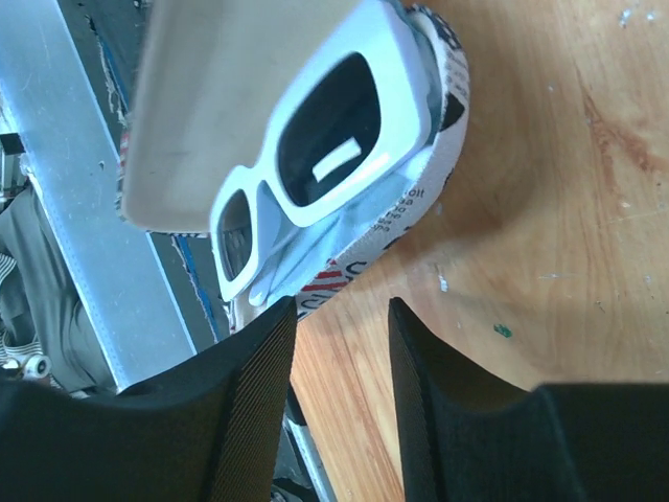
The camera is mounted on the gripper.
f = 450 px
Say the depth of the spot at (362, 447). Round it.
23 centimeters
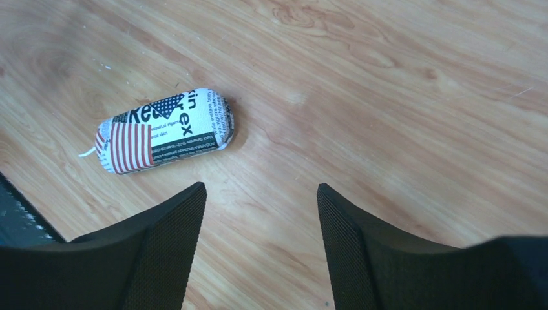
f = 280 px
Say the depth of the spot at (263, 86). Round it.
28 centimeters
